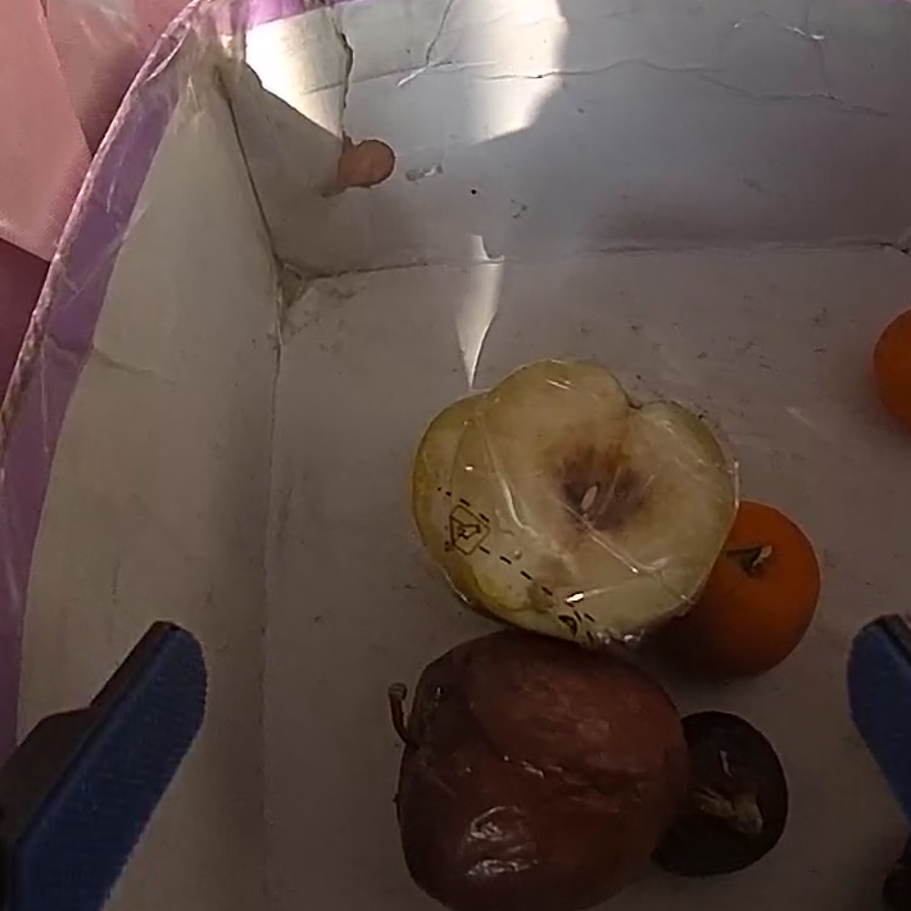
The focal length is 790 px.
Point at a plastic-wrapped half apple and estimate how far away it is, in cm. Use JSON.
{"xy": [571, 506], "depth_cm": 16.5}
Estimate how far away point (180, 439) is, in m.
0.171
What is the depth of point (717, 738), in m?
0.178
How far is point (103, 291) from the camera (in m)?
0.139
